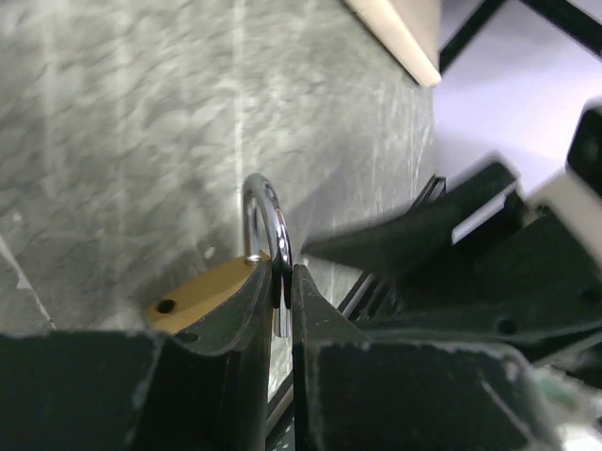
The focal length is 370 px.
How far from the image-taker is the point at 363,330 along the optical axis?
165mm

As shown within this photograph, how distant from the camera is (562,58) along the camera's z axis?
52.1cm

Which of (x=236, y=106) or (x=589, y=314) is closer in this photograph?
(x=589, y=314)

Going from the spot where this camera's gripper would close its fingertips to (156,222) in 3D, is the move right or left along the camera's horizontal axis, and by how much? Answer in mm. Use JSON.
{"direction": "left", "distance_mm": 65}

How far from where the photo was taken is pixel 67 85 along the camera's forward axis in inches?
5.60

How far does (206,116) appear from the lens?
0.664 feet

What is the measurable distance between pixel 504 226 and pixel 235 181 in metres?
0.154

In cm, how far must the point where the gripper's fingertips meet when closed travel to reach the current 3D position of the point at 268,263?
1.2

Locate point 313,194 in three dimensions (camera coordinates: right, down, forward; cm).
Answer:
(1.1, -2.8, 30.4)

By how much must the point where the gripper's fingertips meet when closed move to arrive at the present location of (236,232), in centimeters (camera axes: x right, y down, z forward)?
(-3.4, -1.5, 8.1)

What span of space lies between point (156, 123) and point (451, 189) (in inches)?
6.26

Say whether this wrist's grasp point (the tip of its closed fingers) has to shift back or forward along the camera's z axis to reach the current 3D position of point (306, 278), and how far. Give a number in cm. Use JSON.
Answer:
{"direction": "back", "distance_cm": 2.6}

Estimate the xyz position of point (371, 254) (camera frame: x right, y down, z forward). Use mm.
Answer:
(41, 15, 210)

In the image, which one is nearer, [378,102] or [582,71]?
[378,102]

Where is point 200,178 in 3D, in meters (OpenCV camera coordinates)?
(-0.054, -0.027, 0.203)

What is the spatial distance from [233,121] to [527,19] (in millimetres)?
527

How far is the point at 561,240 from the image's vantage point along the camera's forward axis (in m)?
0.166

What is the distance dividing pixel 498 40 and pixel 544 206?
477 millimetres

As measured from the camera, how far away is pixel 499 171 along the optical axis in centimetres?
19.5

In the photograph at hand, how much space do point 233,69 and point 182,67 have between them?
3.9cm

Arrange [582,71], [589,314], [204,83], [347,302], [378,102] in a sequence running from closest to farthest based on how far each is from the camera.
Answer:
[589,314] < [204,83] < [347,302] < [378,102] < [582,71]

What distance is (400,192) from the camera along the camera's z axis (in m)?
0.490

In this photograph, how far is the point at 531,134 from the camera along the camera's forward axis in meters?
0.584

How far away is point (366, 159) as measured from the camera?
0.386 meters

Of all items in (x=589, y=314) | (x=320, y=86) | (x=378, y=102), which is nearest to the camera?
(x=589, y=314)

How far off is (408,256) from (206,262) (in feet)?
0.384

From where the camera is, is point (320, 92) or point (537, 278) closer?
point (537, 278)
